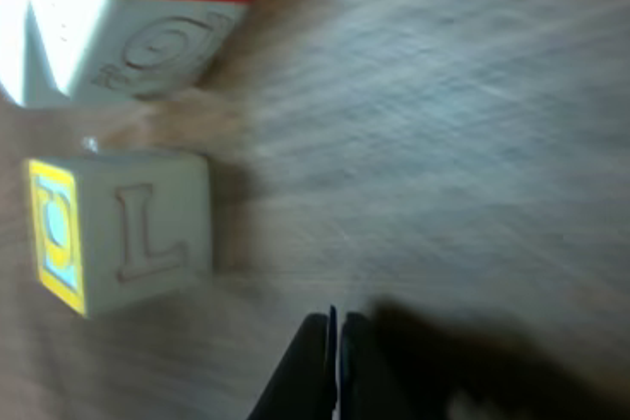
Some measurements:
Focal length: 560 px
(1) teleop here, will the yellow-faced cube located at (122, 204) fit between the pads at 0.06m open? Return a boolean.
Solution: True
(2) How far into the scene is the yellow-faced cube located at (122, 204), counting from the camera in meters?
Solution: 0.114m
